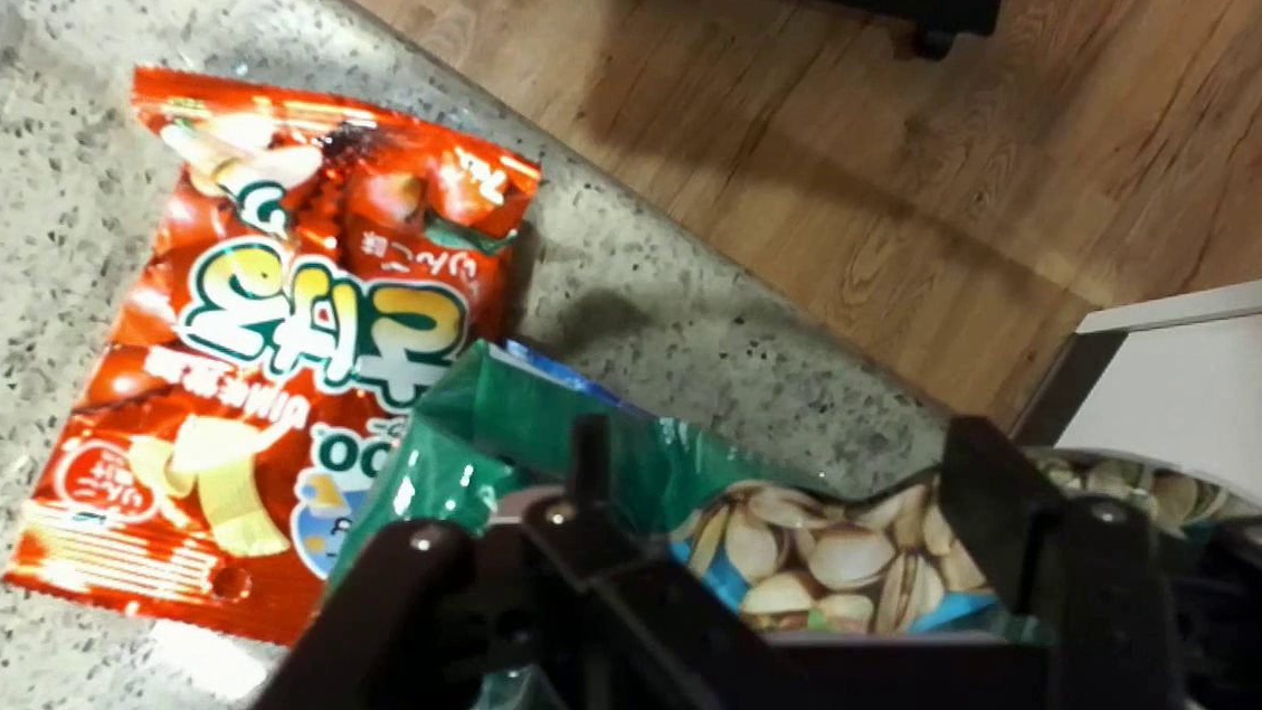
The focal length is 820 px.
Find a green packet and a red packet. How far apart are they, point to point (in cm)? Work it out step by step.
Green packet: pixel (843, 554), depth ≈ 17.2 cm
Red packet: pixel (248, 347), depth ≈ 20.8 cm
Offset across the image ≈ 14.9 cm
Depth offset = 20.8 - 17.2 = 3.6 cm
Total distance = √(offset across the image² + depth offset²) = √(14.9² + 3.6²) = 15.3 cm
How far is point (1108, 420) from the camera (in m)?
0.94
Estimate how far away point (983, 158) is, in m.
1.09
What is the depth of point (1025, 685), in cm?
9.0
